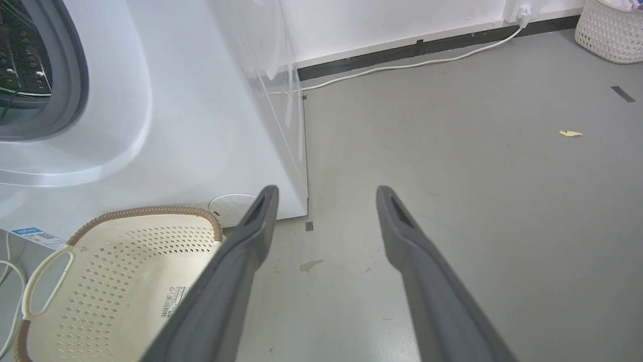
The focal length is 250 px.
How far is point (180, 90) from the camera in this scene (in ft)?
0.837

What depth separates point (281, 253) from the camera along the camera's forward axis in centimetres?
48.9

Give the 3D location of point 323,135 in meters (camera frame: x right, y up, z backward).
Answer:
(0.012, 0.118, -0.672)

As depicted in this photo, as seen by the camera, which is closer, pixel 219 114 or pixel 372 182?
pixel 219 114

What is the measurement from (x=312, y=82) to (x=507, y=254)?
71.5cm

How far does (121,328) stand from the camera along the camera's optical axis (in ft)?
1.452

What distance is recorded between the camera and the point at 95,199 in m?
0.396

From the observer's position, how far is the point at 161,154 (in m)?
0.326

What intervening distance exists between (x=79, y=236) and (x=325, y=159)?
1.654ft

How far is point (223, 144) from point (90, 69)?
15.4cm

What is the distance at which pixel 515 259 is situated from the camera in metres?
0.405

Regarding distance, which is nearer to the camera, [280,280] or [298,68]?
[280,280]

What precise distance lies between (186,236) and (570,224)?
2.321ft

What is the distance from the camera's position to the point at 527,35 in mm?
763

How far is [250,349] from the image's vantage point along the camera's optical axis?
0.398 meters

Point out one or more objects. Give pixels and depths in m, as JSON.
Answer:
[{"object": "black baseboard", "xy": [441, 45], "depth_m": 0.757}]

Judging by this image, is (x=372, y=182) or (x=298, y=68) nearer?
(x=372, y=182)

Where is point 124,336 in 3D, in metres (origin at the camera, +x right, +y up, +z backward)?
(-0.359, -0.294, -0.435)
